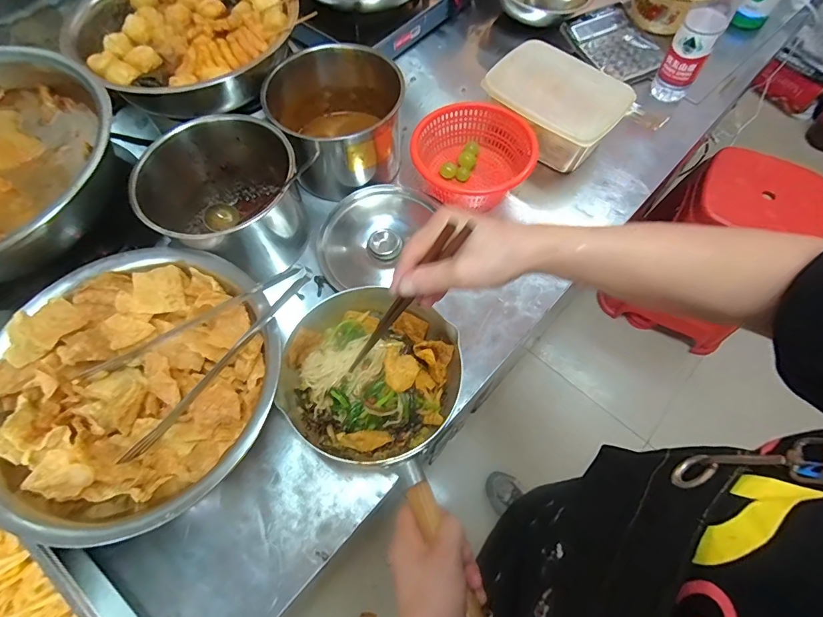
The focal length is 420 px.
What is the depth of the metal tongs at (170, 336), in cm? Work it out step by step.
Edge pixels: (81, 378), (304, 268)
Actual span ≈ 28.7 cm
Apparent span = √((304 - 81)² + (378 - 268)²) = 249 px
Distance from the camera = focal length · actual span / apparent span = 420 · 28.7 / 249 = 48.4 cm
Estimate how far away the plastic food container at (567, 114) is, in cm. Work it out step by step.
Edge pixels: (501, 57), (598, 144)
Actual span ≈ 20.9 cm
Apparent span = √((598 - 501)² + (144 - 57)²) = 130 px
Distance from the camera = focal length · actual span / apparent span = 420 · 20.9 / 130 = 67.5 cm
